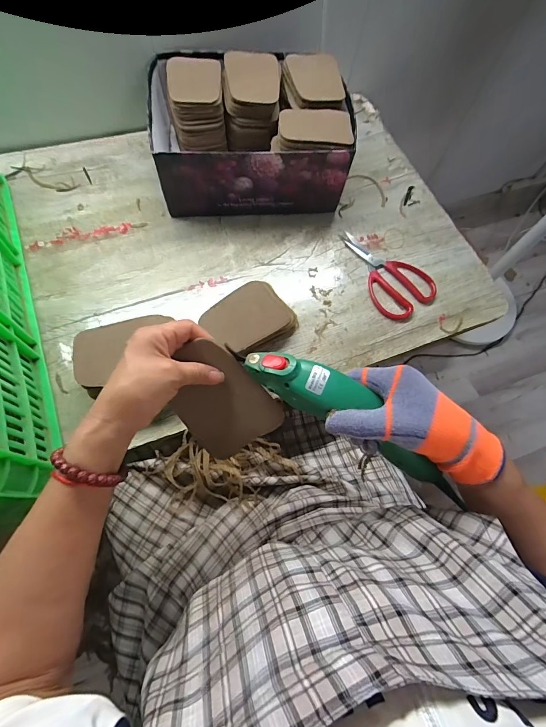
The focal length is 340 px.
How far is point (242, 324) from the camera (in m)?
0.501
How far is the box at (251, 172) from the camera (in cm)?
59.7
